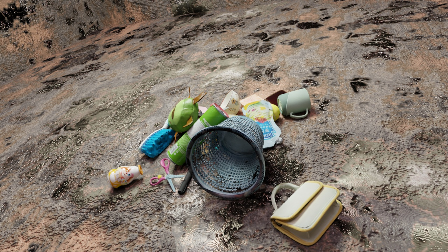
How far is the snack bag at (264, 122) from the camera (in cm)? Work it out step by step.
Edge pixels: (255, 101), (270, 147)
Physical size parallel to the image plane ≈ 16.8 cm
Apparent size = sqrt((270 - 255)^2 + (147 - 101)^2) = 48 px
Focal length ≈ 320 px
Depth = focal length * physical size / apparent size = 320 * 16.8 / 48 = 112.0 cm
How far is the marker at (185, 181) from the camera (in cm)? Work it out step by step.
Edge pixels: (189, 170), (178, 193)
Physical size parallel to the image plane ≈ 8.2 cm
Apparent size = sqrt((189 - 178)^2 + (193 - 170)^2) = 25 px
Depth = focal length * physical size / apparent size = 320 * 8.2 / 25 = 105.0 cm
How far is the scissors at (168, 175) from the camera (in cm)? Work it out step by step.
Edge pixels: (168, 158), (153, 185)
Physical size parallel to the image plane ≈ 9.9 cm
Apparent size = sqrt((168 - 153)^2 + (185 - 158)^2) = 31 px
Depth = focal length * physical size / apparent size = 320 * 9.9 / 31 = 102.2 cm
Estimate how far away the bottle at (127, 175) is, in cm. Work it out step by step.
Edge pixels: (108, 180), (142, 169)
Physical size parallel to the image plane ≈ 11.8 cm
Apparent size = sqrt((142 - 108)^2 + (180 - 169)^2) = 36 px
Depth = focal length * physical size / apparent size = 320 * 11.8 / 36 = 104.9 cm
